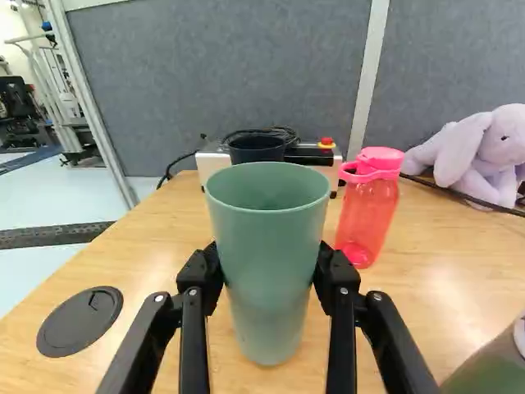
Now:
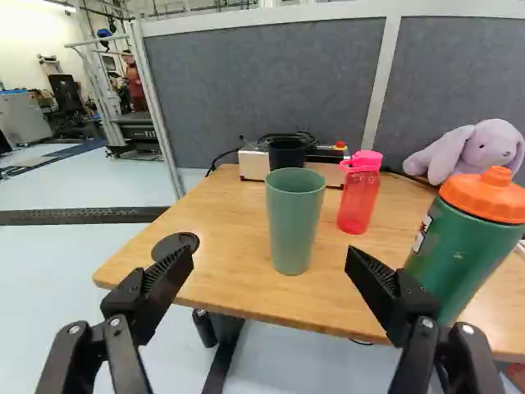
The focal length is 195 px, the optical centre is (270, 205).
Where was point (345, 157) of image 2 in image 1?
[336, 157]
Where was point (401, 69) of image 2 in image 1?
[394, 47]
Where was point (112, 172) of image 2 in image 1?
[67, 183]
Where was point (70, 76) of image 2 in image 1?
[20, 78]
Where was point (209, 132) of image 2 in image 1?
[162, 131]
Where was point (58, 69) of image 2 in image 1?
[7, 70]
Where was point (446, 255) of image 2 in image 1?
out of view
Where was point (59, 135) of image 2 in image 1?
[10, 144]
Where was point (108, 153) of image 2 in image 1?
[63, 161]
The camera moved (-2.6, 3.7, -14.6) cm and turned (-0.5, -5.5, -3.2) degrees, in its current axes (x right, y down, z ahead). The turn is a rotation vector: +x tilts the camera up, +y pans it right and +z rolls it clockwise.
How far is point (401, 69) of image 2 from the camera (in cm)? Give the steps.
Match in image 1: (394, 47)
Lens distortion: small
With the camera's turn undone = (394, 47) rotated by (0.5, 5.5, 3.2) degrees = (433, 41)
Disparity in x = 433 - 401 = 32 px
Pixels from centre = 433 - 270 = 163 px
Depth = (focal length * move right - pixels from centre * move ahead) / disparity = (195 * (-2.6) - 163 * (-14.6)) / 32 = (-507 - (-2379.8)) / 32 = 1872.8 / 32 = 58.5 cm
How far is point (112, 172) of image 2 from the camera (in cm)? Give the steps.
Match in image 1: (67, 183)
Lens distortion: small
With the camera's turn undone = (67, 183) rotated by (0.5, 5.5, 3.2) degrees = (104, 173)
Disparity in x = 104 - 112 = -8 px, too small to triangulate
Estimated depth ~ 264.7 cm
